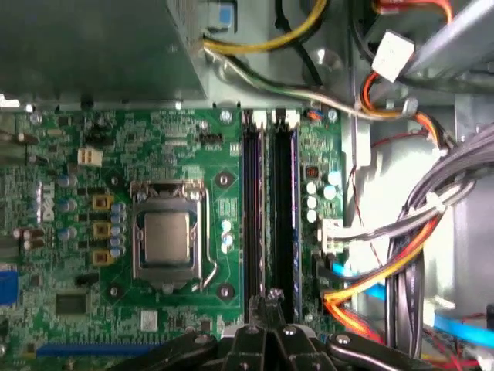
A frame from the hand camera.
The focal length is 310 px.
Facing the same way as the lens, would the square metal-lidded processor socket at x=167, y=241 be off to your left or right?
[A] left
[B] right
[A]
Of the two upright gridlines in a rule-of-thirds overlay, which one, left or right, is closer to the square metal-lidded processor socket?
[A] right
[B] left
[B]
